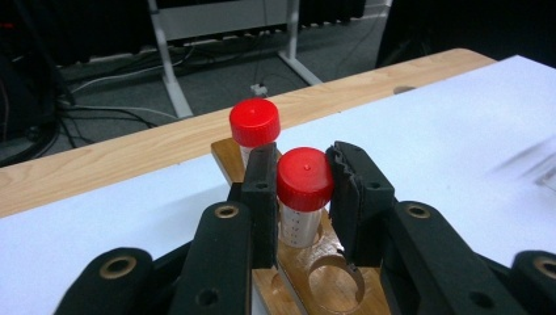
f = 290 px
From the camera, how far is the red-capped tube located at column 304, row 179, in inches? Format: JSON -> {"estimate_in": 3.5}
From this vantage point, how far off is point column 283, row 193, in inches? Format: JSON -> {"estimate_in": 3.6}
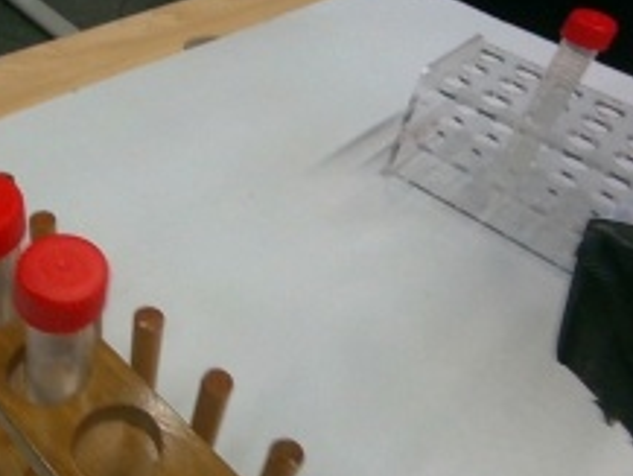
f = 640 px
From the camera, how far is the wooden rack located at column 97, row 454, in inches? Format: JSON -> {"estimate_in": 6.2}
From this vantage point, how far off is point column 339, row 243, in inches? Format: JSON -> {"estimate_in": 14.1}
